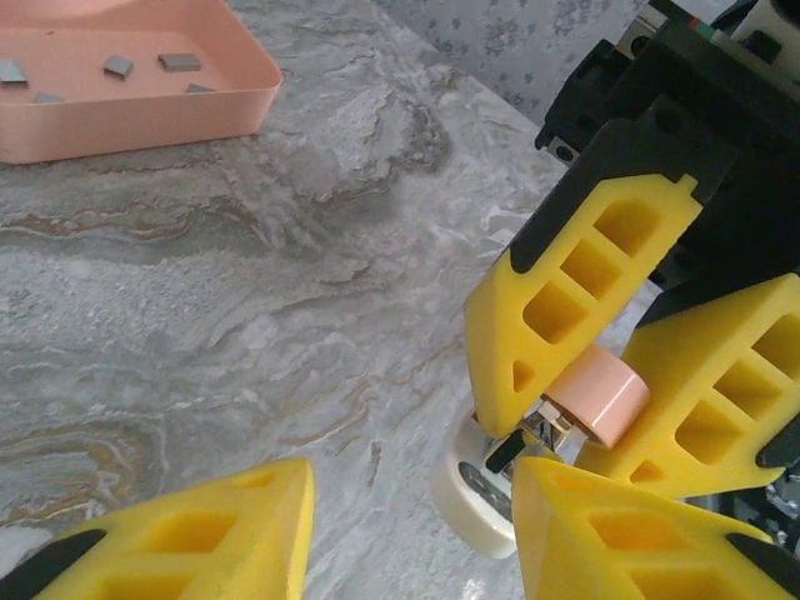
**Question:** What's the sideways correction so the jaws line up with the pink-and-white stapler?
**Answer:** right 1.5 in

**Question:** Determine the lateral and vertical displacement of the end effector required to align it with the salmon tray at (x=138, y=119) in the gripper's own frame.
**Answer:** left 6.2 in, up 1.8 in

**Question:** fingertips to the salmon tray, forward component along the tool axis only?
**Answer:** ~8.8 in

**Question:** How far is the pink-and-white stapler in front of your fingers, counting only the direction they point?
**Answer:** ~0.6 in

